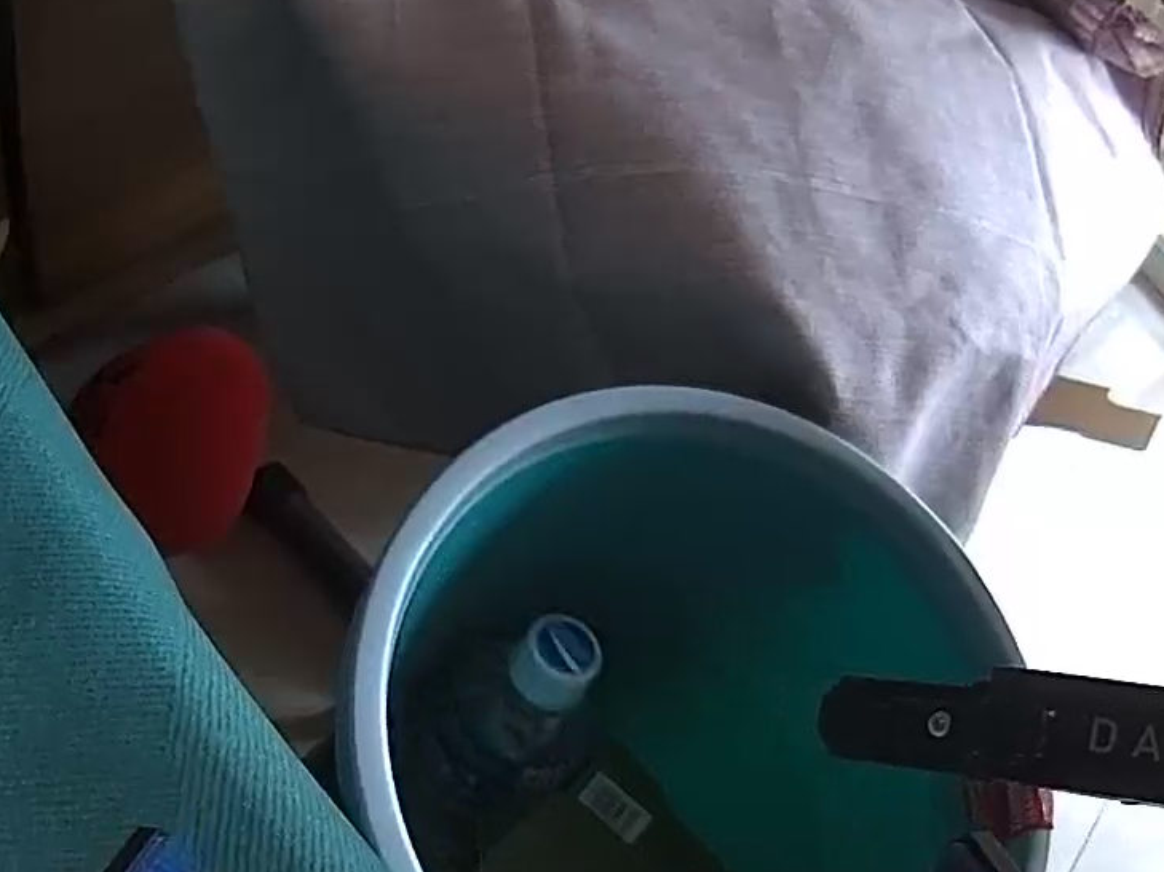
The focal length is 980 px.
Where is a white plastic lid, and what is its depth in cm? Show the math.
Location: (553, 665)
Endpoints: (528, 702), (581, 622)
Apparent size = √((581 − 528)² + (702 − 622)²) = 96 px
Real size ≈ 3.6 cm
Distance from the camera = focal length × real size / apparent size = 980 × 3.6 / 96 = 36.8 cm
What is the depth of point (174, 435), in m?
0.598
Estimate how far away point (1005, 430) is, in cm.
40.0
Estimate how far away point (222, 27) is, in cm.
36.5
